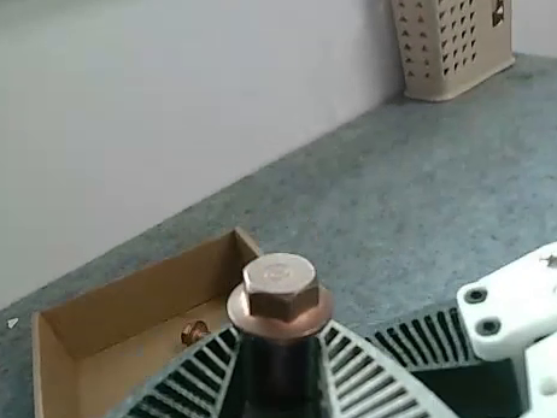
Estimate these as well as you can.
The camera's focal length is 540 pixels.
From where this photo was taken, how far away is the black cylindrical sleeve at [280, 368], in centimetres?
I'd estimate 11.2 centimetres.
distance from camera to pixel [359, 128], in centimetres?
Pixel [359, 128] sits about 62.1 centimetres away.
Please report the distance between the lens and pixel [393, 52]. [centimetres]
I'd say 64.4 centimetres.
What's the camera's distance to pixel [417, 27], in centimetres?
It's about 58.2 centimetres away.
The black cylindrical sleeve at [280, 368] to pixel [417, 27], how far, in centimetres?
approx 54.0 centimetres
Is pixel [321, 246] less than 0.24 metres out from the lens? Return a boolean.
false
